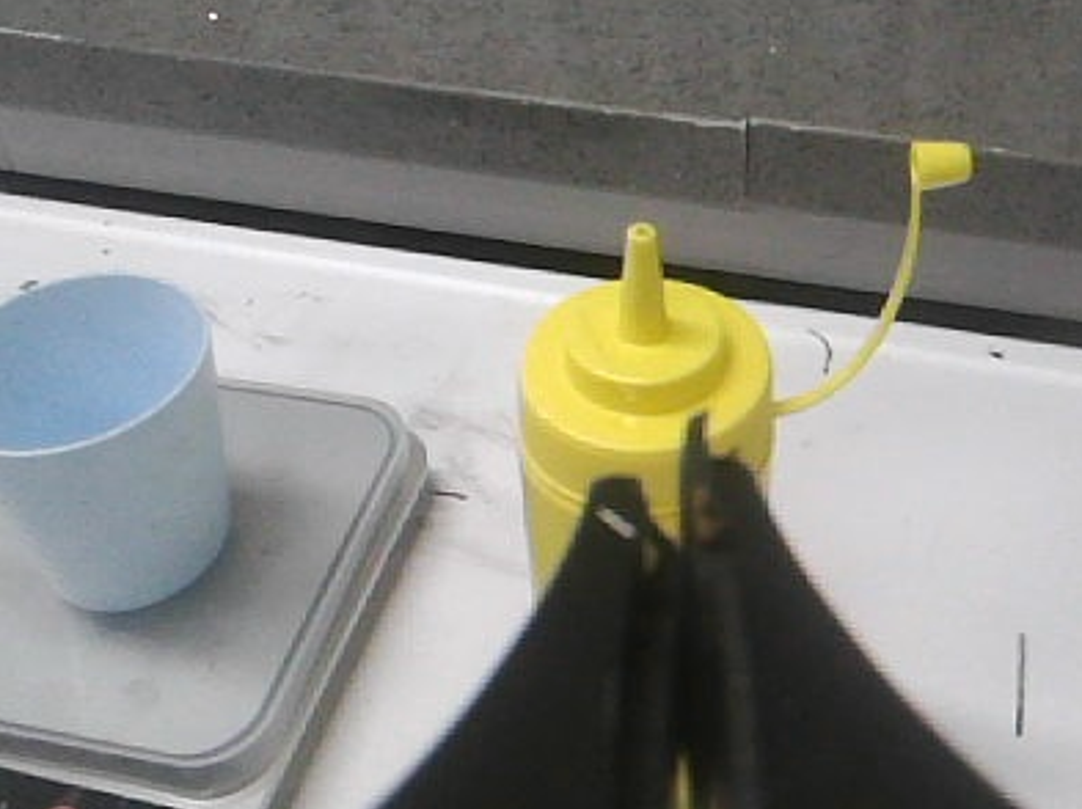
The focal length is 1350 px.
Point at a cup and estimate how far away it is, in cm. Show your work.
Position in the image: (72, 400)
Edges: (21, 297), (203, 569)
Size in pixels = sqrt((203 - 21)^2 + (569 - 297)^2) = 327 px
True size: about 9.8 cm
Depth = focal length * true size / size in pixels = 1350 * 9.8 / 327 = 40.5 cm
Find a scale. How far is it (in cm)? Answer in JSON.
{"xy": [6, 738], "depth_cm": 38.7}
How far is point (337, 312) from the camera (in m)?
0.586
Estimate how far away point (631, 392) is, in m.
0.298
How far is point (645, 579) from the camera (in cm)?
9.3
